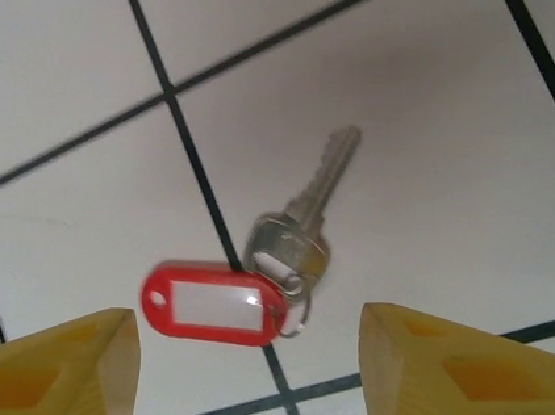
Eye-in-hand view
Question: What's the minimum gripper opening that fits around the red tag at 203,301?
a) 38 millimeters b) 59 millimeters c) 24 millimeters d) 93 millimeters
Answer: c

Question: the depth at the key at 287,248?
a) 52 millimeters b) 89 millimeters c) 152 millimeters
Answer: c

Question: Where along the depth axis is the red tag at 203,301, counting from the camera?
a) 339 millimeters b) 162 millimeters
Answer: b

